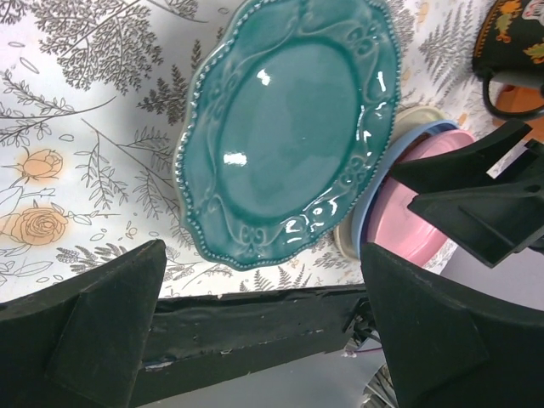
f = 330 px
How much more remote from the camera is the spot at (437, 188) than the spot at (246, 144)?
9.7 centimeters

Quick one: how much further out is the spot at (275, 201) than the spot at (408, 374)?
16.0 centimeters

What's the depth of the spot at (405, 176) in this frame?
30.8 centimeters

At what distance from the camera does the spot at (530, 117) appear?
36.4 centimeters

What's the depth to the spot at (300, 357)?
51.7 centimeters

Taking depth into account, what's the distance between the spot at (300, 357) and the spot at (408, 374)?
45.6 centimeters

